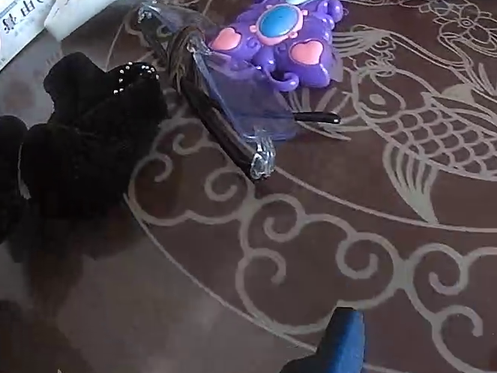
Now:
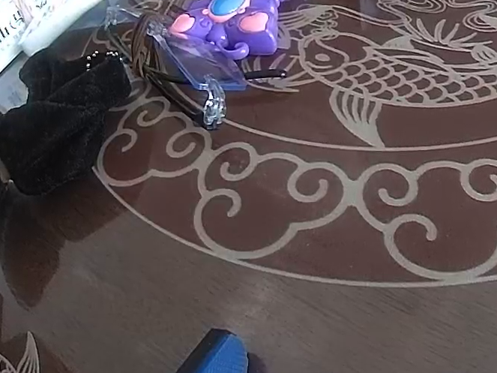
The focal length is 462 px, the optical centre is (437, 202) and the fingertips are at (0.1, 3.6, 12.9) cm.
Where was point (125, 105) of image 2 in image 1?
[159, 123]
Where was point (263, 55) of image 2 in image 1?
[313, 87]
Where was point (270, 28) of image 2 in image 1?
[324, 61]
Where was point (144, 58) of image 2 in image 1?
[181, 72]
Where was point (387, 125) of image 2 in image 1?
[441, 197]
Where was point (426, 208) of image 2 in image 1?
[474, 300]
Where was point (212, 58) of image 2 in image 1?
[256, 86]
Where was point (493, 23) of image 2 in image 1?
out of view
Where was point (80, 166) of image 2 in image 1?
[111, 196]
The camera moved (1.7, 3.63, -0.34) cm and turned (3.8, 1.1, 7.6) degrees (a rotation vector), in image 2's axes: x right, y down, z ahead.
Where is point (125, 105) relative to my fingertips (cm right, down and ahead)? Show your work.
Same point in image 1: (159, 123)
Lens distortion: too large to triangulate
Estimated depth ≈ 16.8 cm
Right of the camera ≈ -13.8 cm
Down from the camera ≈ -4.3 cm
From the fingertips = (right, down, depth) - fingertips = (-13.8, -4.3, 16.8) - (0.1, 3.6, 12.9) = (-13.9, -7.9, 3.9) cm
Between the fingers? no
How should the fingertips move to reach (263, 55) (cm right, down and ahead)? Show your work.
Same point in image 1: (313, 87)
Lens distortion: too large to triangulate
Estimated depth ≈ 18.2 cm
Right of the camera ≈ -7.5 cm
Down from the camera ≈ -6.4 cm
From the fingertips = (right, down, depth) - fingertips = (-7.5, -6.4, 18.2) - (0.1, 3.6, 12.9) = (-7.6, -10.0, 5.3) cm
Between the fingers? no
